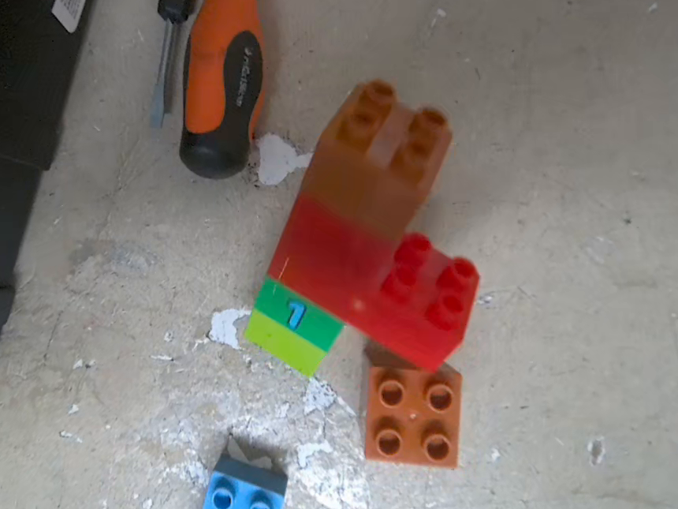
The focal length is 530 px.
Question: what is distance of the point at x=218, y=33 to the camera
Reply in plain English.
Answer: The camera is separated from the point at x=218, y=33 by 20.3 cm.

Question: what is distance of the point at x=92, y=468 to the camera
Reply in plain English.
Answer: The camera is separated from the point at x=92, y=468 by 22.8 cm.

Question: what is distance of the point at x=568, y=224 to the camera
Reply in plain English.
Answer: The camera is separated from the point at x=568, y=224 by 23.6 cm.

